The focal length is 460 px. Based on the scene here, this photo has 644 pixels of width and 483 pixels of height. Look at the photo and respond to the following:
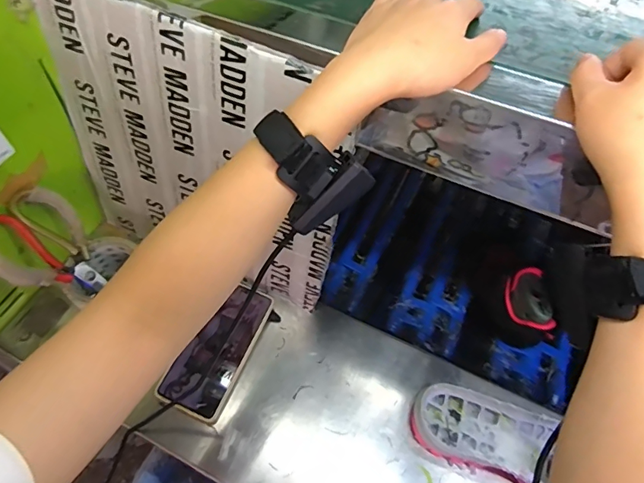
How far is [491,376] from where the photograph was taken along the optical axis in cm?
62.4

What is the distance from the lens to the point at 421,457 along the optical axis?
1.719 feet

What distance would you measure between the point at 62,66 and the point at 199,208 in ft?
1.02

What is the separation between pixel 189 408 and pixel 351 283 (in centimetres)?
28.5

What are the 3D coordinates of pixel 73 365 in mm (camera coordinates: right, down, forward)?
(-145, 72, 260)

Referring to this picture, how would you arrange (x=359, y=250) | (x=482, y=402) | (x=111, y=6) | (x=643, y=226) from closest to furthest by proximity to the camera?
(x=643, y=226), (x=111, y=6), (x=482, y=402), (x=359, y=250)

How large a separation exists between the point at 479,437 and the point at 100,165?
555mm

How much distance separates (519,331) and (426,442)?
0.23 metres

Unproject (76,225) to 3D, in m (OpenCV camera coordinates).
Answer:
(-0.299, -0.020, 0.542)

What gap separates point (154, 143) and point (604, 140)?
1.383 feet

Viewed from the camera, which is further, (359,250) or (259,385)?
(359,250)

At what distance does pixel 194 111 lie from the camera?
445 millimetres

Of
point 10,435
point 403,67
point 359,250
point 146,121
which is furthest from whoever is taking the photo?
point 359,250

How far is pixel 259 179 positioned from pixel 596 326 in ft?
0.73

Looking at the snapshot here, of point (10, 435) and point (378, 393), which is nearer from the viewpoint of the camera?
point (10, 435)

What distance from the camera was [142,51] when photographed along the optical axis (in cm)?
42.3

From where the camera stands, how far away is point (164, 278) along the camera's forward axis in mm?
291

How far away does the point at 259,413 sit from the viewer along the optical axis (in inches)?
20.63

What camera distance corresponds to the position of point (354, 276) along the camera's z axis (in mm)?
681

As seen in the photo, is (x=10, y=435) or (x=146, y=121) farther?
(x=146, y=121)

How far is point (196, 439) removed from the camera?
0.51 m

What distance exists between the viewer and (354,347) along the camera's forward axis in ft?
1.95

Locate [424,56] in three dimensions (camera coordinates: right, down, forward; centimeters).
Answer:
(6.7, -12.1, 30.4)
